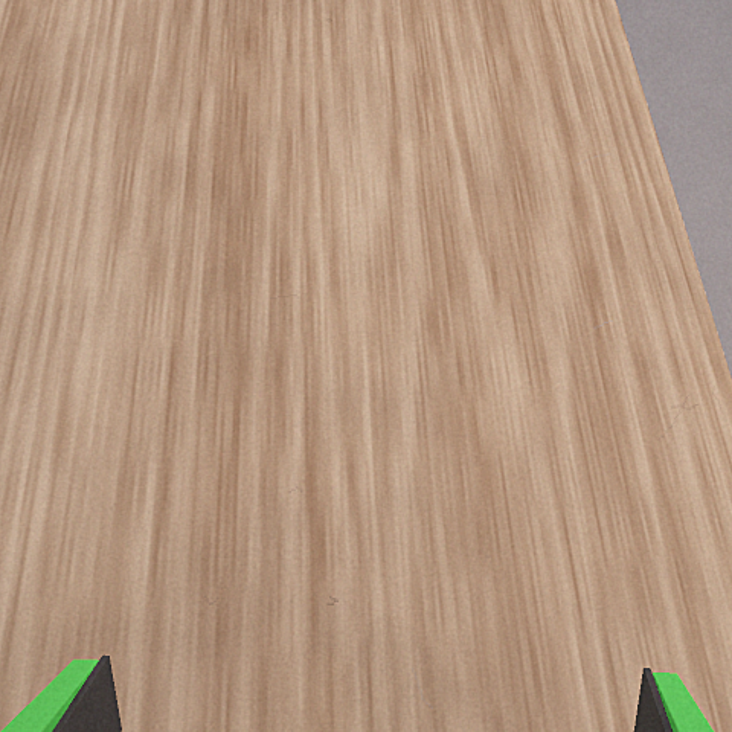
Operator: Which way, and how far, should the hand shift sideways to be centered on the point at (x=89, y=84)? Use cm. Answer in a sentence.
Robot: With respect to the gripper tips, the lateral displacement of the point at (x=89, y=84) is 11.2 cm left.
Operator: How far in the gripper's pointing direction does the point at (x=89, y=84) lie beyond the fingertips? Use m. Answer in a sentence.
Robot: Ignoring sideways offset, the point at (x=89, y=84) is ahead of the fingertips along the tool axis by 0.166 m.
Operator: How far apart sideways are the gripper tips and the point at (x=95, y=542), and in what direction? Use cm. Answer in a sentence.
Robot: In the left-right direction, the point at (x=95, y=542) is displaced from the claw by 7.7 cm left.
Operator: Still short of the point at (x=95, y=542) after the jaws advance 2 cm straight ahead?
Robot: Yes
